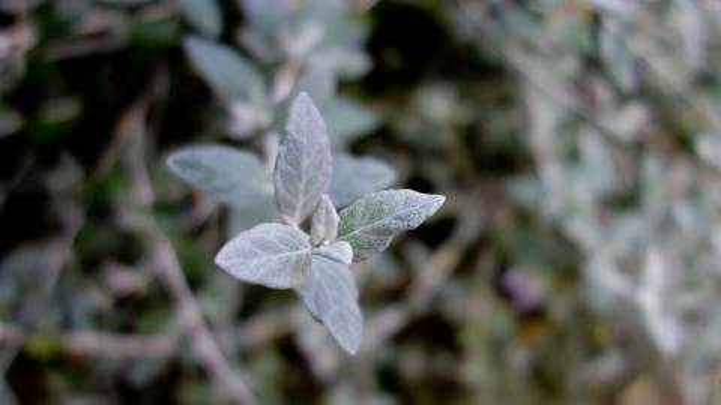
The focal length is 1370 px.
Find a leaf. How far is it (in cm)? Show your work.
Location: (302, 162)
Edge pixels: (296, 222), (308, 96)
Apparent size = √((308 - 296)² + (222 - 96)²) = 127 px
Real size ≈ 2.2 cm
Depth = focal length × real size / apparent size = 1370 × 2.2 / 127 = 23.7 cm
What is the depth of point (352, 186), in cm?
27.2
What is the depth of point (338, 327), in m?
0.230
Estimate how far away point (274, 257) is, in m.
0.226
